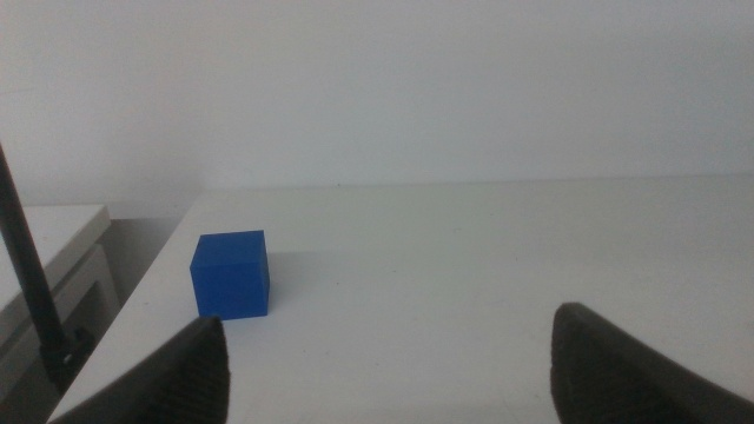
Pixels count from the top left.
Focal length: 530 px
I'd like the distance from the camera to the blue cube. Reply in plain English.
40.1 centimetres or so.
What is the lateral distance, with direction, from the gripper tips to the blue cube? Reply in plain English.
It's 11.3 centimetres left.
